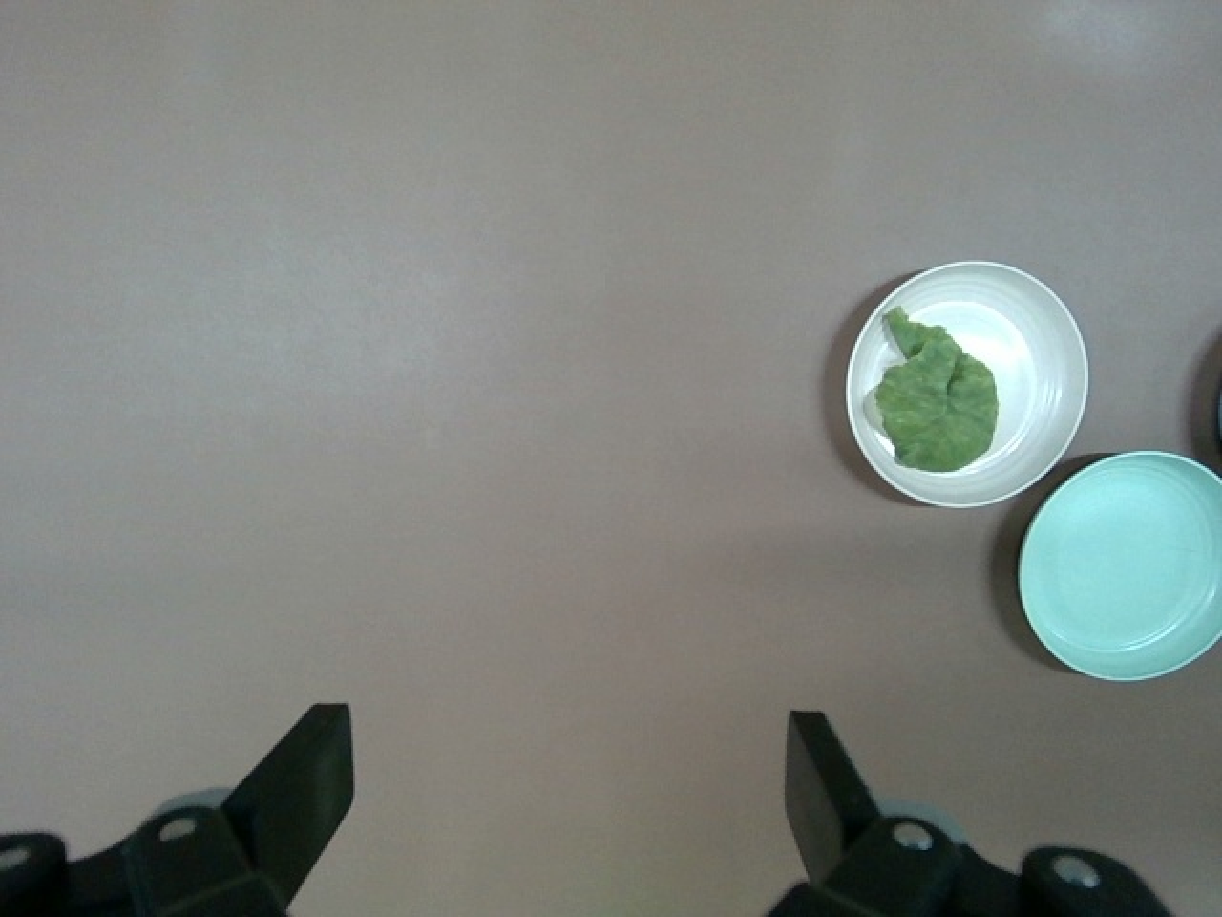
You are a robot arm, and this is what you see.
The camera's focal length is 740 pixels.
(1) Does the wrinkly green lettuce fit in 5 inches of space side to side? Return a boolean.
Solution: True
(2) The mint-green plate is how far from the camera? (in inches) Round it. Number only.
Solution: 25
